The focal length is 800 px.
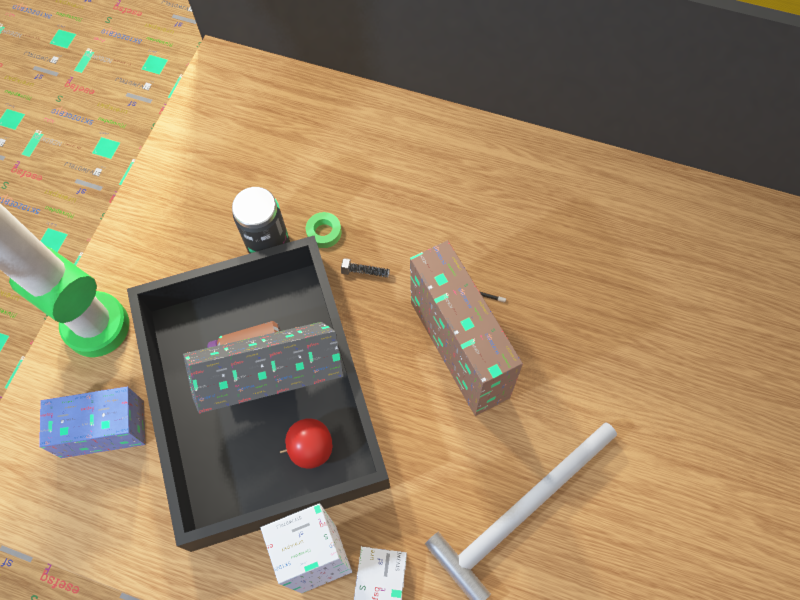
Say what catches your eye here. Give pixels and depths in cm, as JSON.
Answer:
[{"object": "box", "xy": [463, 328], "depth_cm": 109.3}]

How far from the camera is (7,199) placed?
2283 millimetres

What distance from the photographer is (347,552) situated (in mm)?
1141

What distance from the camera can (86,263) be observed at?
1.33 m

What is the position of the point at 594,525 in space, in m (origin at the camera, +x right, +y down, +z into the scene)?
(0.280, 0.324, 1.148)

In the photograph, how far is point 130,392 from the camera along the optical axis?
3.856 ft

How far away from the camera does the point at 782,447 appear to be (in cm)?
118.7

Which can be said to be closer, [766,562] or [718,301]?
[766,562]

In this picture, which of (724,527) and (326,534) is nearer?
(326,534)

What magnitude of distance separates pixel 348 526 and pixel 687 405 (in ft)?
1.78

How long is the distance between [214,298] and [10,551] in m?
1.05

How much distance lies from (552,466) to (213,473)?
503mm

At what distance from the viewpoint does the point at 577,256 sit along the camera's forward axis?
4.324 ft

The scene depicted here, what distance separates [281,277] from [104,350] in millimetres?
298

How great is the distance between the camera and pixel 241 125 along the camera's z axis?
56.52 inches

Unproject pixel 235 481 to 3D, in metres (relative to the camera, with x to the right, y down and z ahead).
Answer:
(-0.243, 0.269, 1.182)

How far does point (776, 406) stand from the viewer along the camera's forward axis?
121.1 centimetres

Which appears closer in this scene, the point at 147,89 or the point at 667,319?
the point at 667,319
